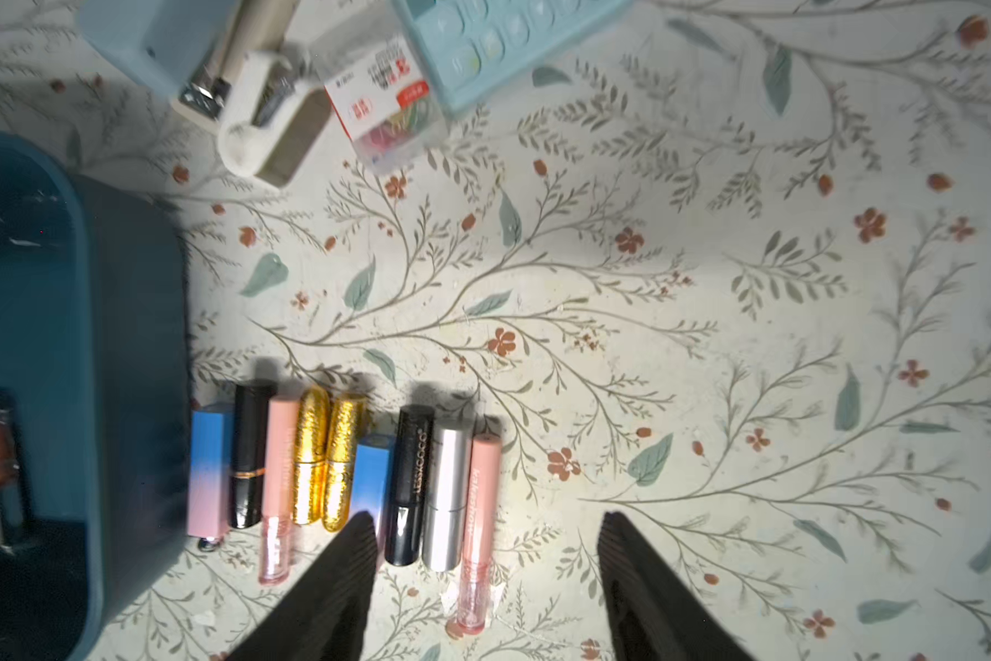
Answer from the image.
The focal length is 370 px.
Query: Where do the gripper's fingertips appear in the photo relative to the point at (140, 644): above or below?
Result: The gripper's fingertips appear above the point at (140, 644) in the photo.
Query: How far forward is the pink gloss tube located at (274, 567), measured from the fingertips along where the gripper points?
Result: Looks like 73 millimetres.
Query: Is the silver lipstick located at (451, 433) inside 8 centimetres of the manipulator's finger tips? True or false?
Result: False
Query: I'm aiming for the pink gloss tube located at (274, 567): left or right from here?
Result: I'd say left.
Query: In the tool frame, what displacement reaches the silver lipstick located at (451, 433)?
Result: The fingertips will meet the silver lipstick located at (451, 433) after a gripper-frame move of 24 millimetres left, 54 millimetres down and 94 millimetres forward.
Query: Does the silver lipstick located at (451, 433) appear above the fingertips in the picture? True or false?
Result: True.
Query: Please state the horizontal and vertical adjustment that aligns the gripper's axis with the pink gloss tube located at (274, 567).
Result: It's 130 millimetres left and 133 millimetres down in the gripper's frame.
